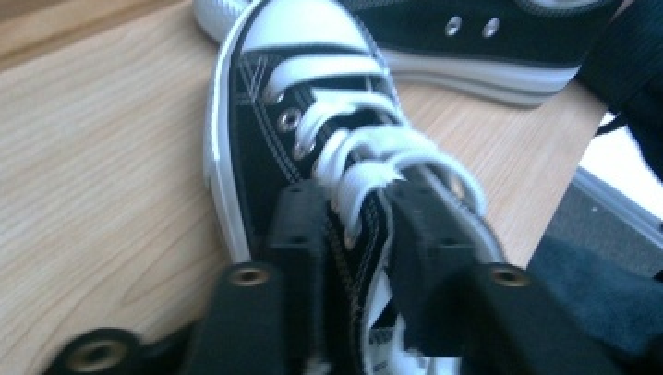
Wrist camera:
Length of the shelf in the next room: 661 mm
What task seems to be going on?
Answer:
The gripper seems to be handling the laces of a shoe, perhaps to tie or untie them.
Need the closer of the spot at pixel <124, 270> and the sneaker near <331, 165> to the camera.
Answer:
The sneaker near <331, 165>.
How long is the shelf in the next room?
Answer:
The shelf in the next room is 661 mm long.
distance from camera to the spot at pixel <198, 217> in m?
Answer:
Approx. 0.182 m.
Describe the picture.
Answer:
Two black shoes with white soles sit on a light wood-grain surface, with dark gripper fingers over the white laces of the nearer one.
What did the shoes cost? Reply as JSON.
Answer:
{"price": null, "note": "can't tell from the photo"}
Is it more than 0.094 m from the camera to the spot at pixel <132, 93>?
Answer:
Yes.
What distance is the spot at pixel <209, 28> from the camera at in m?
Answer:
Approx. 0.228 m.
